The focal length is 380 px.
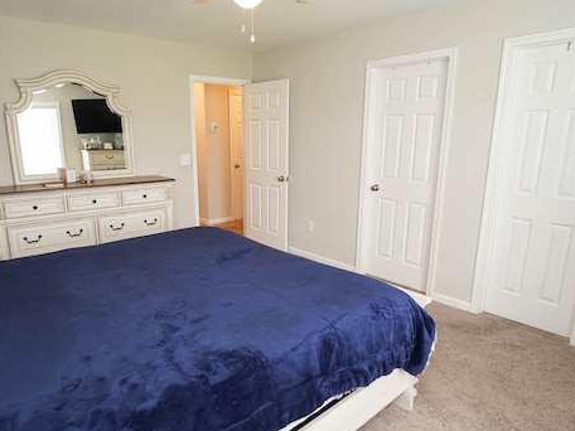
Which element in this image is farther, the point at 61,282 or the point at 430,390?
the point at 430,390

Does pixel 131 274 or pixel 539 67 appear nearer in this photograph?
pixel 131 274

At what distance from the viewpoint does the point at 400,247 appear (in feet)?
11.9

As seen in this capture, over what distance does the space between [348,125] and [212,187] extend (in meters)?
2.79

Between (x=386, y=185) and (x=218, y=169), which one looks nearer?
(x=386, y=185)

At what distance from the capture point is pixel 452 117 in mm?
3070

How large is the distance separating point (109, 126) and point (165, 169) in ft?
2.37

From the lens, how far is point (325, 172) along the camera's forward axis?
405 cm

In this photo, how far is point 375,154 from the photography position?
3.66 metres

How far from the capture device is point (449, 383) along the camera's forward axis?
2.26 metres

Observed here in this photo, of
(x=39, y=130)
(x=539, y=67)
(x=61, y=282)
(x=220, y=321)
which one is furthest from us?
(x=39, y=130)

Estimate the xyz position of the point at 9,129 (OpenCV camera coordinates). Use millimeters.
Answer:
(-2387, -739, 3107)

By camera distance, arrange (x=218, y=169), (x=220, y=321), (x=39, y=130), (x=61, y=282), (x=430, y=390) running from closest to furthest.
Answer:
(x=220, y=321), (x=61, y=282), (x=430, y=390), (x=39, y=130), (x=218, y=169)

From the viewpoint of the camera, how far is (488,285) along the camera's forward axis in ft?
10.2

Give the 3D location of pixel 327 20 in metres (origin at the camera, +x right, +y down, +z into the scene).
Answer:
(0.33, -1.68, 3.33)

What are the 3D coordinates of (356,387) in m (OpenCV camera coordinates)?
(0.28, 0.73, 1.59)

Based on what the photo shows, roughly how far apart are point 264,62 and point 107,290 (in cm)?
355

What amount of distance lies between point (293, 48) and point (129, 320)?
354cm

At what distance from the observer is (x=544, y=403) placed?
2.12 meters

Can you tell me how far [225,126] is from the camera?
5.86 metres

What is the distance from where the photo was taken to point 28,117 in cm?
322

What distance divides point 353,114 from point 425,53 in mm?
812

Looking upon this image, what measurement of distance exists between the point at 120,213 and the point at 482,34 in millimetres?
3303
